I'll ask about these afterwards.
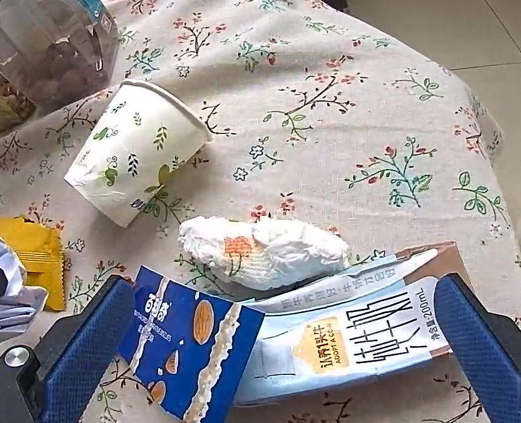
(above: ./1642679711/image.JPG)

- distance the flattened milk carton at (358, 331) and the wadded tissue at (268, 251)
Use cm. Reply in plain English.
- Around 5.8 centimetres.
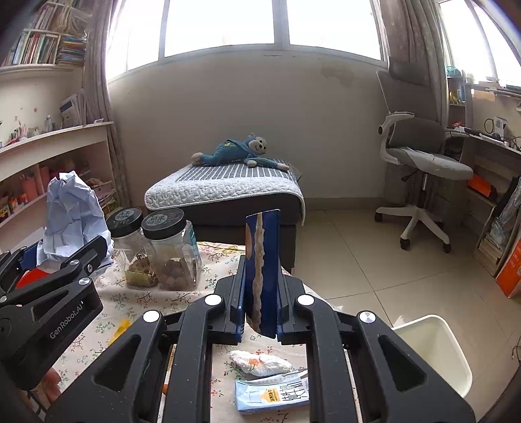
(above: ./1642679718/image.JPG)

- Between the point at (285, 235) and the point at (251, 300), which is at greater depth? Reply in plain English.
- The point at (285, 235).
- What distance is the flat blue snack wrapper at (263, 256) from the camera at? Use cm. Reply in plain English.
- 8.3 centimetres or so.
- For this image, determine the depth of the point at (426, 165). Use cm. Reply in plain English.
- It's about 65.1 centimetres away.
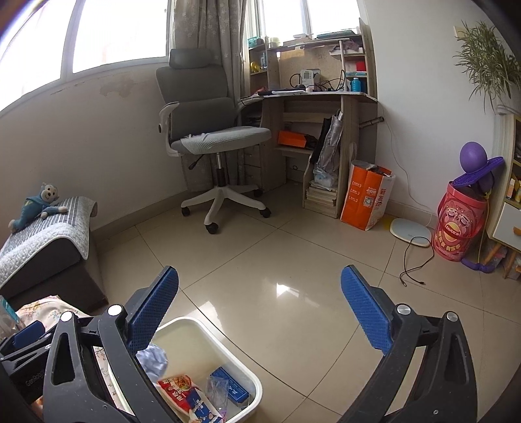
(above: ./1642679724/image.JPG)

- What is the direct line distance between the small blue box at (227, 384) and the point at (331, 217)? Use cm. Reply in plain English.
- That's roughly 100.0 centimetres.
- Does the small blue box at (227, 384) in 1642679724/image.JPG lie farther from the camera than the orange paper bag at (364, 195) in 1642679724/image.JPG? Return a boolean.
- False
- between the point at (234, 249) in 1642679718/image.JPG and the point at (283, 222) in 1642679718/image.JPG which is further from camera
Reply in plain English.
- The point at (283, 222) in 1642679718/image.JPG is farther.
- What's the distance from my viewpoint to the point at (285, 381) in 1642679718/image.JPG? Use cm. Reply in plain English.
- It's roughly 19.7 centimetres from the lens.
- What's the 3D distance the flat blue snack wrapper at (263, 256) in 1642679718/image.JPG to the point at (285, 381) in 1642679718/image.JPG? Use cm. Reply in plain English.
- About 23.9 centimetres, straight-line.
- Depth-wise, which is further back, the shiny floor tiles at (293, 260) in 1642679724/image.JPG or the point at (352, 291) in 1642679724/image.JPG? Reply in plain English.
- The shiny floor tiles at (293, 260) in 1642679724/image.JPG is deeper.
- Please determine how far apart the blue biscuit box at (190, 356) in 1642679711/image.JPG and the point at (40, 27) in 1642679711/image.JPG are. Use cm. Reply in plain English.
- That's roughly 26.3 centimetres.
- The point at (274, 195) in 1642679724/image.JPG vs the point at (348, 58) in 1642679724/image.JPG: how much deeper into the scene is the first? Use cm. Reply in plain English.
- The gap is 57.1 centimetres.
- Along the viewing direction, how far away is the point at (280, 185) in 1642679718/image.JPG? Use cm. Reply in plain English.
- Roughly 62.5 centimetres from the viewpoint.
